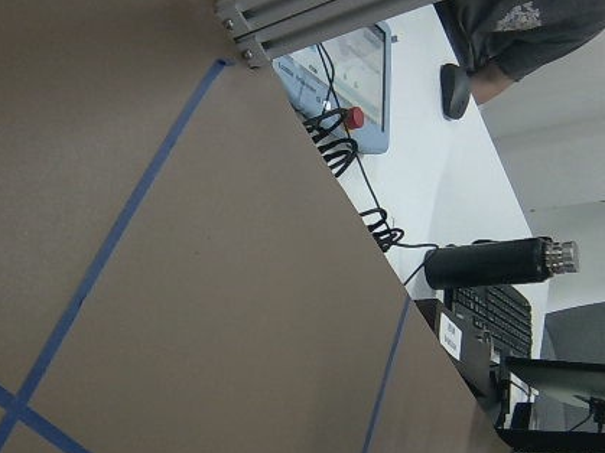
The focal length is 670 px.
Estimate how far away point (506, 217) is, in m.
1.475
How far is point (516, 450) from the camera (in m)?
1.185
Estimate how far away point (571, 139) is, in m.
2.386
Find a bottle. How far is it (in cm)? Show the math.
Pixel: (488, 263)
Edge pixels: (499, 241), (503, 283)
Apparent size = √((503 − 499)² + (283 − 241)²) = 42 px
True size ≈ 6.6 cm
Depth = focal length × true size / apparent size = 670 × 6.6 / 42 = 105.3 cm
